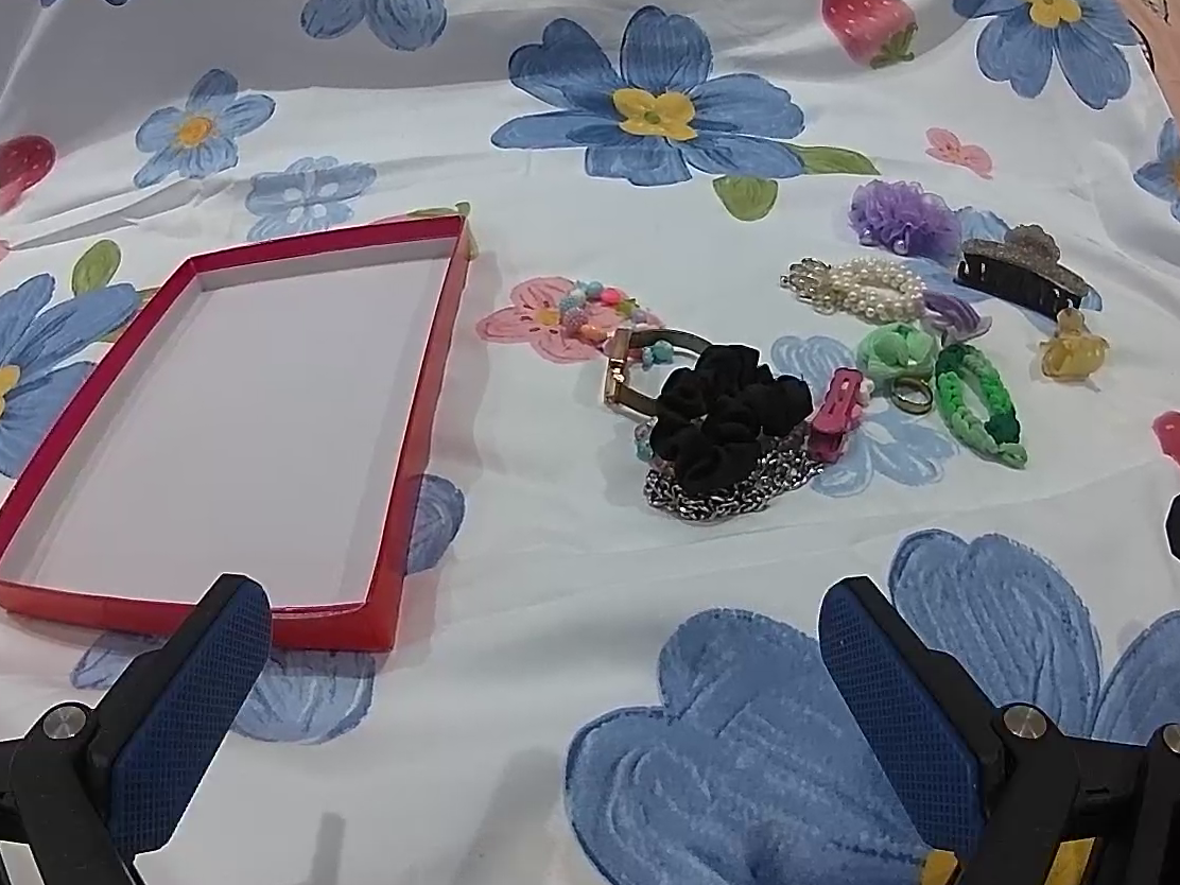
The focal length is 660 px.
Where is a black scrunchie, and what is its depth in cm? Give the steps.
Position in the image: (721, 409)
Opposite edges: (678, 369), (762, 455)
Size in pixels = sqrt((762 - 678)^2 + (455 - 369)^2) = 120 px
Real size ≈ 4.9 cm
Distance = focal length * real size / size in pixels = 660 * 4.9 / 120 = 27.0 cm
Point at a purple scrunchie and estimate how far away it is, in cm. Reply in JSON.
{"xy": [897, 217], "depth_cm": 39.0}
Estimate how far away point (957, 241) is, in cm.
38.2
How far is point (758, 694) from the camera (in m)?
0.173
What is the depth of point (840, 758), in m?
0.150
